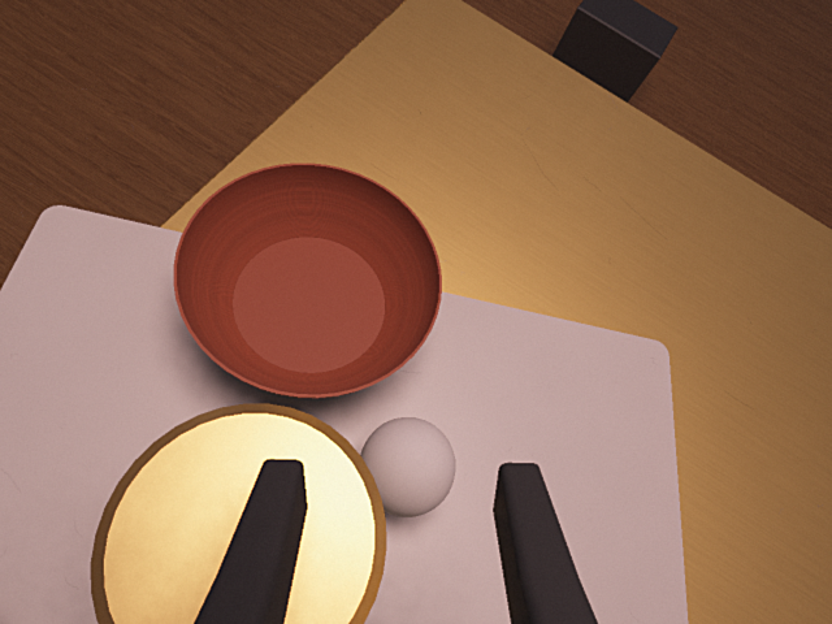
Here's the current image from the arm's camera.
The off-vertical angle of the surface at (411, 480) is 64°.
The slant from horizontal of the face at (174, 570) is 0°.
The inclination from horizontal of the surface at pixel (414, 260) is 60°.
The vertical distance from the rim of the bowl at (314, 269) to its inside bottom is 3.4 cm.
